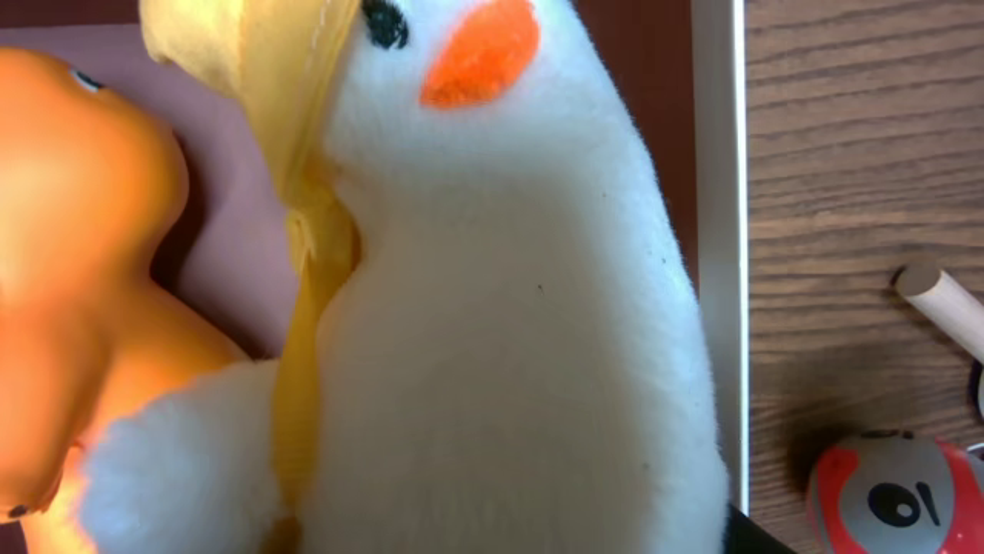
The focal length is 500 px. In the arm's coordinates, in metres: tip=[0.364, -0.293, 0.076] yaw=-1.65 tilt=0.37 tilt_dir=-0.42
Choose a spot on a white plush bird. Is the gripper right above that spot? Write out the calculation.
White plush bird: pixel (508, 340)
Spot straight below the gripper: (461, 348)
Error right in the picture ~ -0.002 m
Error up in the picture ~ 0.030 m
Picture right, in the arm's axes = (cos(yaw), sin(yaw)) = (cos(-1.65), sin(-1.65)) = (-0.079, -0.997)
Picture up, in the arm's axes = (-sin(yaw), cos(yaw)) = (0.997, -0.079)
Move = error right * picture right + error up * picture up = -0.002 * (-0.079, -0.997) + 0.030 * (0.997, -0.079) = (0.030, 0.000) m
Goal = tip + move = (0.364, -0.293) + (0.030, 0.000) = (0.394, -0.293) m
Distance to move = sqrt(0.030**2 + 0.000**2) = 0.030 m
Lined up (within 0.02 m)? 0.030 >= 0.02, so no
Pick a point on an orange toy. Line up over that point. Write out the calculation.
Orange toy: pixel (77, 262)
Spot straight below the gripper: (461, 348)
Error right in the picture ~ -0.089 m
Error up in the picture ~ 0.034 m
Picture right, in the arm's axes = (cos(yaw), sin(yaw)) = (cos(-1.65), sin(-1.65)) = (-0.079, -0.997)
Picture up, in the arm's axes = (-sin(yaw), cos(yaw)) = (0.997, -0.079)
Move = error right * picture right + error up * picture up = -0.089 * (-0.079, -0.997) + 0.034 * (0.997, -0.079) = (0.041, 0.086) m
Goal = tip + move = (0.364, -0.293) + (0.041, 0.086) = (0.405, -0.207) m
Distance to move = sqrt(0.041**2 + 0.086**2) = 0.095 m
Already lined up (within 0.02 m)? 0.095 >= 0.02, so no
